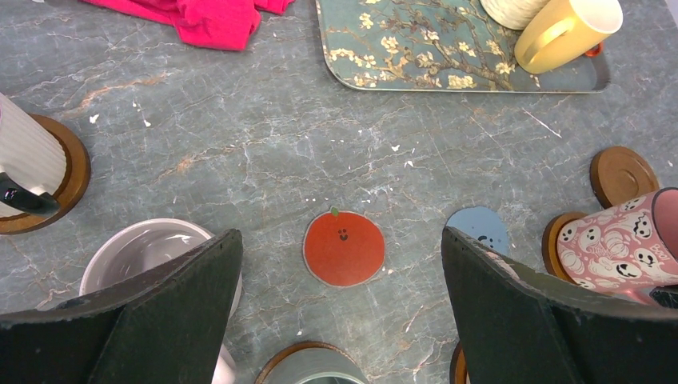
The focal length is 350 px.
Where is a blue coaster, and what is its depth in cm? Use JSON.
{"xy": [476, 220], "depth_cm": 40.8}
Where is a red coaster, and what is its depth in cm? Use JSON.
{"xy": [344, 247], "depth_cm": 36.0}
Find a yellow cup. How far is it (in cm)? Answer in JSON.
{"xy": [572, 24], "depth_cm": 39.7}
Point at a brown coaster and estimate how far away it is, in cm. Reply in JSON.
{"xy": [17, 224], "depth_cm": 28.4}
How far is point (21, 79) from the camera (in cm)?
32.8
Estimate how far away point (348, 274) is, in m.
0.353
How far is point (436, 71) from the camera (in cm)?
45.1
